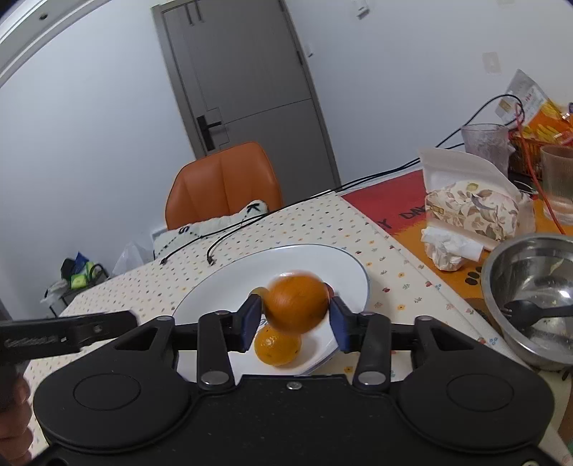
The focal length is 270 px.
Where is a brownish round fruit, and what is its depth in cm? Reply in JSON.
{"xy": [297, 300], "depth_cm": 13.1}
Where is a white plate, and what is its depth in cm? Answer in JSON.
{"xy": [225, 288], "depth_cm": 31.5}
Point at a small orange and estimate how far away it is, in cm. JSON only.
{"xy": [275, 348], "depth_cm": 19.5}
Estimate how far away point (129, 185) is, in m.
1.539
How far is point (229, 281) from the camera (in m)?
0.320
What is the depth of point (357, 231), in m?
0.394
